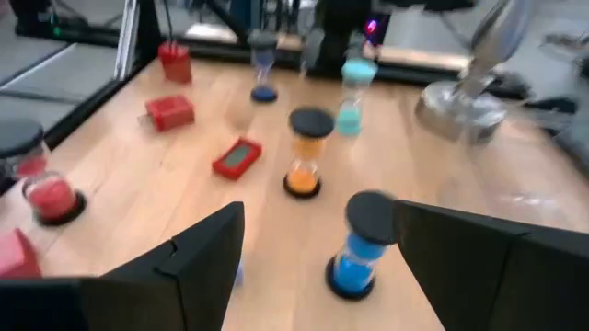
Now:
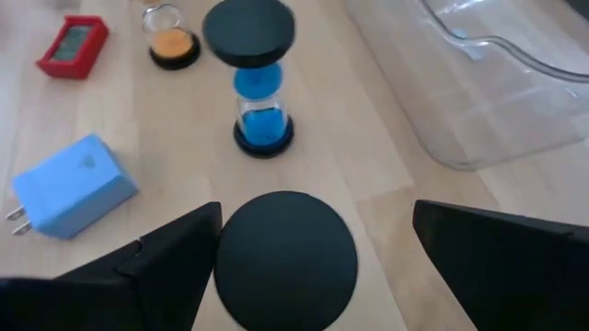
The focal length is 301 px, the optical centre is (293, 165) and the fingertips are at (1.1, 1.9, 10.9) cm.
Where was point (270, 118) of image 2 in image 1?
[360, 271]
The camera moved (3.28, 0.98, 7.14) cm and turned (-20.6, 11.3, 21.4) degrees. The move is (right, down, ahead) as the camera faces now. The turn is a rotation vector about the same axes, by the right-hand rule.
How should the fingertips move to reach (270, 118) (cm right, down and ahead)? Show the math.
In image 1: (360, 271)
Lens distortion: small
With the camera's turn undone = (360, 271) rotated by (20.6, -11.3, -21.4) degrees = (311, 141)
Disparity in x = 311 - 270 = 41 px
Pixels from centre = 311 - 293 = 18 px
Depth = (focal length · move right - pixels from centre · move ahead) / disparity = (301 · 3.28 - 18 · 7.14) / 41 = (987.28 - 128.52) / 41 = 858.76 / 41 = 20.9 cm
Right of the camera = (x - centre x) · depth / focal length = (270 - 293) · 20.9 / 301 = -1.6 cm
Down from the camera = (y - centre y) · depth / focal length = (118 - 165) · 20.9 / 301 = -3.3 cm
Offset = (right, down, depth) - fingertips = (-1.6, -3.3, 20.9) - (1.1, 1.9, 10.9) = (-2.7, -5.2, 10.0) cm
Would the fingertips close on that exact spot? no
